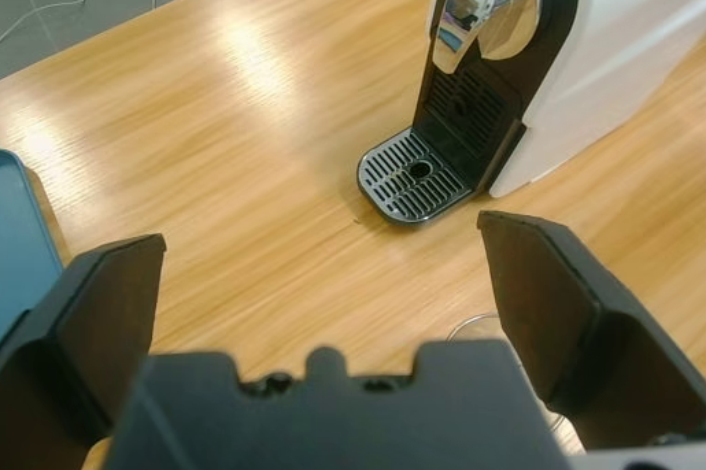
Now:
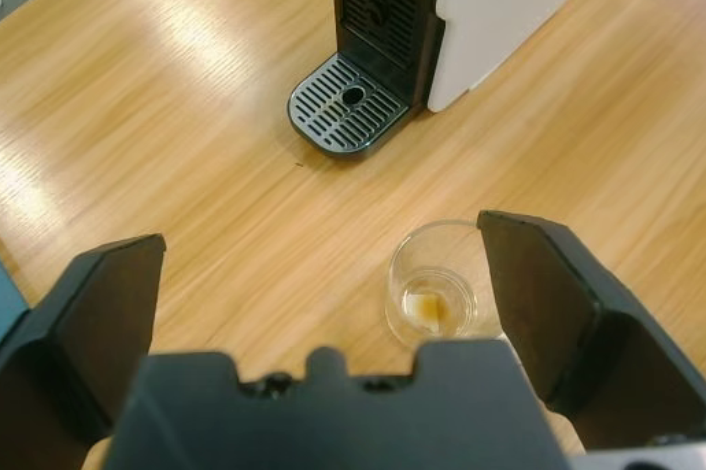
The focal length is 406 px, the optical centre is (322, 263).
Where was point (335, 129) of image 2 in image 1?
[398, 197]
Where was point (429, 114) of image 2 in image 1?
[489, 199]
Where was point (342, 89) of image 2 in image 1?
[410, 162]
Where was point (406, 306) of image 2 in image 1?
hidden
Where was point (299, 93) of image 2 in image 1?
[370, 158]
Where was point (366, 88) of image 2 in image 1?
[434, 165]
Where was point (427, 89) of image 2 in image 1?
[492, 178]
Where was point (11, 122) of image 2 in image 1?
[94, 130]
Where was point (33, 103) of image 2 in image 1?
[118, 117]
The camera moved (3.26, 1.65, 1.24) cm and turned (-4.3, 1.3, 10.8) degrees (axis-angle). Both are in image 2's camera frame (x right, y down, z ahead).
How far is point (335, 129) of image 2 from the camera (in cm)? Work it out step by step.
In image 1: (398, 197)
Lens distortion: small
With the camera's turn undone = (398, 197) rotated by (4.3, -1.3, -10.8) degrees = (373, 153)
Disparity in x = 373 - 335 = 38 px
Pixels from centre = 373 - 322 = 51 px
Depth = (focal length * move right - pixels from centre * move ahead) / disparity = (406 * 3.26 - 51 * 1.24) / 38 = (1323.56 - 63.24) / 38 = 1260.32 / 38 = 33.2 cm
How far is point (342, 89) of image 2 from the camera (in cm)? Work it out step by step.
In image 1: (410, 162)
Lens distortion: small
With the camera's turn undone = (410, 162) rotated by (4.3, -1.3, -10.8) degrees = (379, 115)
Disparity in x = 379 - 342 = 37 px
Pixels from centre = 379 - 322 = 57 px
Depth = (focal length * move right - pixels from centre * move ahead) / disparity = (406 * 3.26 - 57 * 1.24) / 37 = (1323.56 - 70.68) / 37 = 1252.88 / 37 = 33.9 cm
